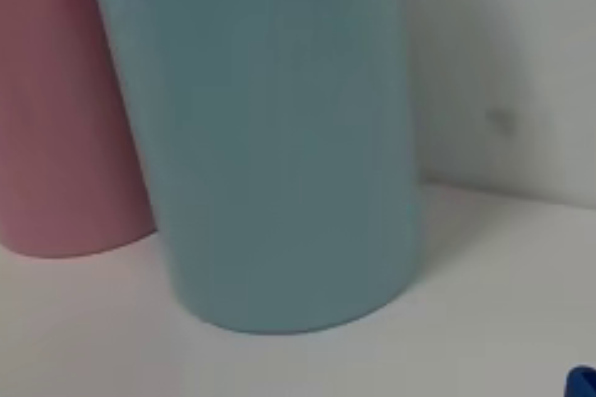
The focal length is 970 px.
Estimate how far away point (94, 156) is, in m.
0.60
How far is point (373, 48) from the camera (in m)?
0.46
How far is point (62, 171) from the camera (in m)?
0.60
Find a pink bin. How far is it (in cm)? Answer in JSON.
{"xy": [6, 3], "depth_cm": 54.9}
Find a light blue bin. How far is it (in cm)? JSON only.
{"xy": [259, 53], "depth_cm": 44.0}
